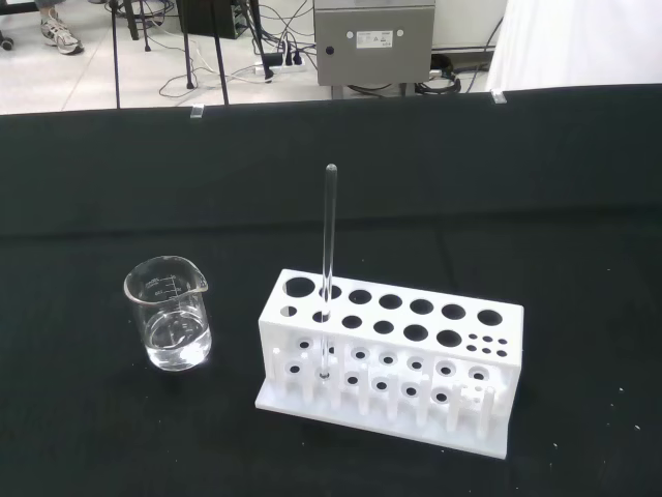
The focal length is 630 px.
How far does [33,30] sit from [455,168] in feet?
10.451

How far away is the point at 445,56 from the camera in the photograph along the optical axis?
2.841 metres

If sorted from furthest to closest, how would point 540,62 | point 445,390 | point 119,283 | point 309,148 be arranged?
point 540,62 → point 309,148 → point 119,283 → point 445,390

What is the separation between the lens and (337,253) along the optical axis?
76.4 cm

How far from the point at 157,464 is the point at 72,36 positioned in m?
3.050

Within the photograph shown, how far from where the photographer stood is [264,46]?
3012 mm

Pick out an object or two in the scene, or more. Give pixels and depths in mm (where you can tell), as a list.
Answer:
- white test tube rack (398, 357): 556 mm
- glass rod (327, 264)

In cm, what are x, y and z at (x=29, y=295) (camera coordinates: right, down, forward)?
(-34.6, 5.2, 72.4)

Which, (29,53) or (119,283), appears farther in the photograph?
(29,53)

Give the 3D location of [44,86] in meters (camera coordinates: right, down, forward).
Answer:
(-1.290, -0.729, 2.846)

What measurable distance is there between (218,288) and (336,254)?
0.146 metres

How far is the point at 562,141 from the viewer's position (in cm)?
94.4

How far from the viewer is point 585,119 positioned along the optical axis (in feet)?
3.247

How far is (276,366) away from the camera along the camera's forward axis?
0.568 m

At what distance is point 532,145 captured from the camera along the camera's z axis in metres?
0.939

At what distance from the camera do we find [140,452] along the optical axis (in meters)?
0.566

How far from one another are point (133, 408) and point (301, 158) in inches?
17.95
